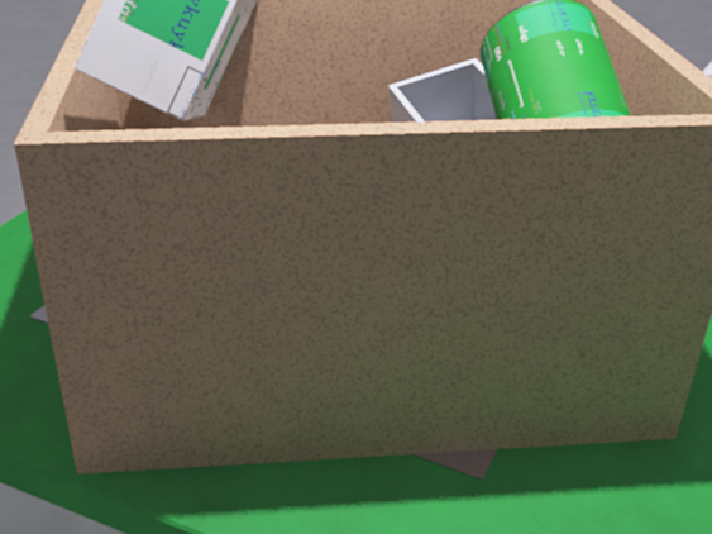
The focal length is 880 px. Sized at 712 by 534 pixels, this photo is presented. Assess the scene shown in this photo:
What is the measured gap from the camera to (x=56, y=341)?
481 mm

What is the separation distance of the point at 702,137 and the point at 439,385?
0.202m

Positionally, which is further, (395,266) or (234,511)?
(234,511)

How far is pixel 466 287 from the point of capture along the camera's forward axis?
0.494m

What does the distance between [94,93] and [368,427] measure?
277 millimetres

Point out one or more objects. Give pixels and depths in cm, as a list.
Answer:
- box (172, 20): 45.9 cm

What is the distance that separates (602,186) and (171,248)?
0.230 meters

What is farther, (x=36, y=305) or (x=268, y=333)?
(x=36, y=305)

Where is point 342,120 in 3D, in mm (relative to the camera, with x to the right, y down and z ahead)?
(-11, -116, 697)

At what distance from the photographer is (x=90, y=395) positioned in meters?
0.504

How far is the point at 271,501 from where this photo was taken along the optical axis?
1.718 ft

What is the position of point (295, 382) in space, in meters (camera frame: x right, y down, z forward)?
(-0.036, 0.068, 0.516)

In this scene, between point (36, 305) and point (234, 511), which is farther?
point (36, 305)

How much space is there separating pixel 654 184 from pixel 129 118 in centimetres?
39.7

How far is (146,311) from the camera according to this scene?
1.566ft

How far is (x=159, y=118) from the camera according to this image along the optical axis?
677 mm

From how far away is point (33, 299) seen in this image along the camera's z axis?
69.2cm

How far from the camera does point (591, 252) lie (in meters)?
0.491
